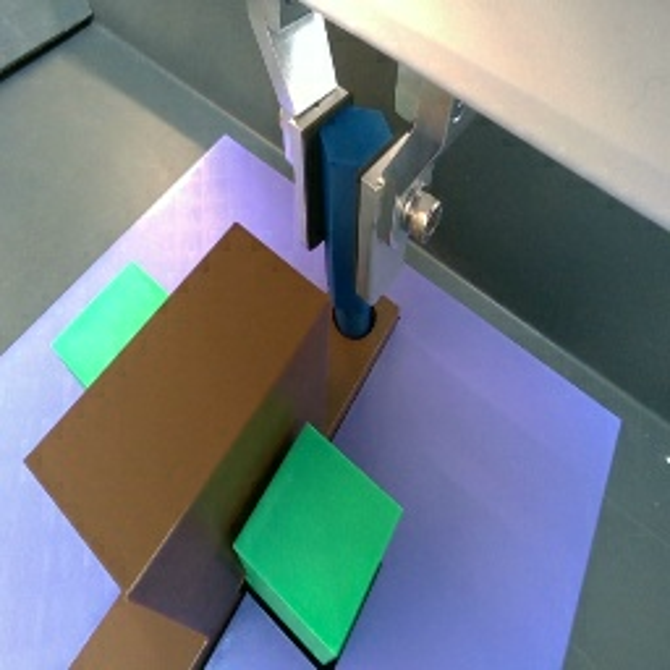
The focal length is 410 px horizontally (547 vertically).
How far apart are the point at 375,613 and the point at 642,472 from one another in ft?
0.58

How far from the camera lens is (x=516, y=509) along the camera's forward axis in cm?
15.6

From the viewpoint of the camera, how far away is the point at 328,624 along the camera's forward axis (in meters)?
0.09

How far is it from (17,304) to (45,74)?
18.4 cm

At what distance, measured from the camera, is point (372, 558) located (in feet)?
0.32

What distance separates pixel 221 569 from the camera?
0.10 metres

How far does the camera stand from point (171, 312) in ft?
0.30

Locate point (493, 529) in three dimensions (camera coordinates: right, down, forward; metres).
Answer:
(0.063, 0.055, 0.153)

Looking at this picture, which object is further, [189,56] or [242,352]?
[189,56]

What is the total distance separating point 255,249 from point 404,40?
0.05 metres

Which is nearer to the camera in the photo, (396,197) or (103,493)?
(103,493)

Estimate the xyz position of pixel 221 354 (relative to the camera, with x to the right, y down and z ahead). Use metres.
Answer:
(-0.023, 0.003, 0.087)

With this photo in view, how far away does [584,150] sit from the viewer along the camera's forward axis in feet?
0.21

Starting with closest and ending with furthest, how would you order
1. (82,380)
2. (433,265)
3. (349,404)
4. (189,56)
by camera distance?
(82,380)
(349,404)
(433,265)
(189,56)

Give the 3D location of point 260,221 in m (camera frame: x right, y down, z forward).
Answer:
(-0.035, -0.044, 0.211)

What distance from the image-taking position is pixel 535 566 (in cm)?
14.8

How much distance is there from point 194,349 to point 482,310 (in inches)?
8.52

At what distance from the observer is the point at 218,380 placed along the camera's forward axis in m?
0.09

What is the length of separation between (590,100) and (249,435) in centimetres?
7.4

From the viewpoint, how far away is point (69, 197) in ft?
0.93

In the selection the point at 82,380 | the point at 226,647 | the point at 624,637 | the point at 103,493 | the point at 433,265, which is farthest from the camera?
the point at 433,265

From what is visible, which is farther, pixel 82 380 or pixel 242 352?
pixel 82 380

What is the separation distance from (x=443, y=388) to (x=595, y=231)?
119 millimetres
